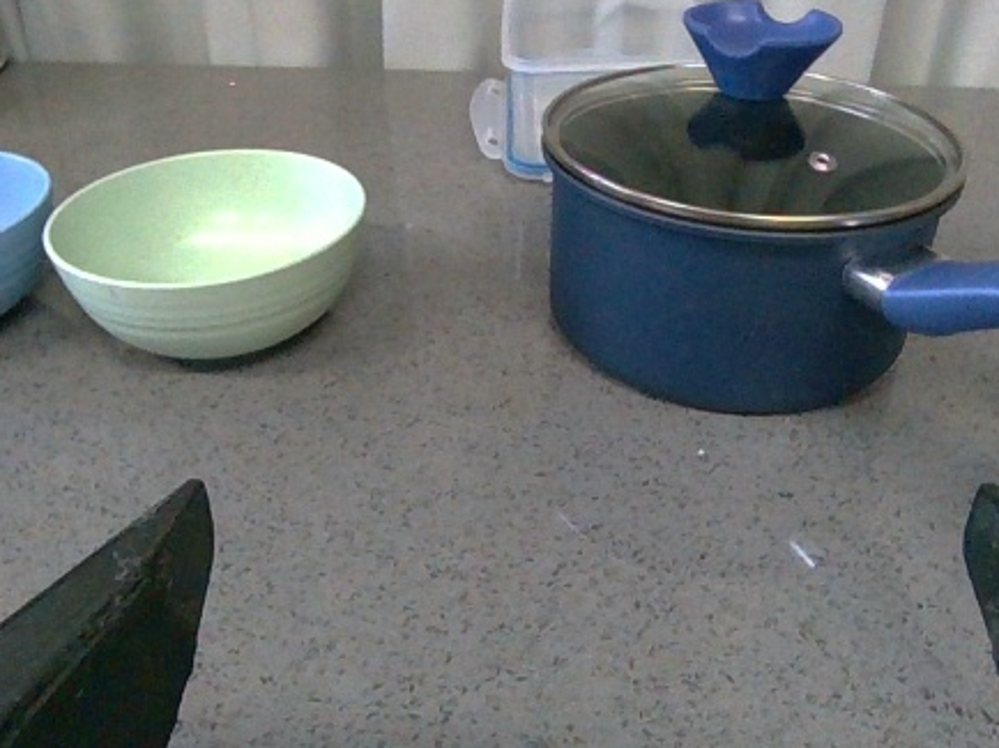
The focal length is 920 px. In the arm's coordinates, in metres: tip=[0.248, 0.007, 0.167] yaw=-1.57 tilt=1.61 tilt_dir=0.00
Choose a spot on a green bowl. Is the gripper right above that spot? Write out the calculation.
Green bowl: pixel (201, 254)
Where the gripper would land: below the picture
Error right in the picture: about -0.153 m
Error up in the picture: about 0.320 m
Picture right, in the arm's axes = (cos(yaw), sin(yaw)) = (cos(-1.57), sin(-1.57)) = (0.001, -1.000)
Picture up, in the arm's axes = (-sin(yaw), cos(yaw)) = (1.000, 0.001)
Move = error right * picture right + error up * picture up = -0.153 * (0.001, -1.000) + 0.320 * (1.000, 0.001) = (0.320, 0.153) m
New position = tip + move = (0.248, 0.007) + (0.320, 0.153) = (0.568, 0.160) m
Distance to move = sqrt(0.320^2 + 0.153^2) = 0.355 m
Lined up (within 0.02 m)? 0.355 >= 0.02, so no
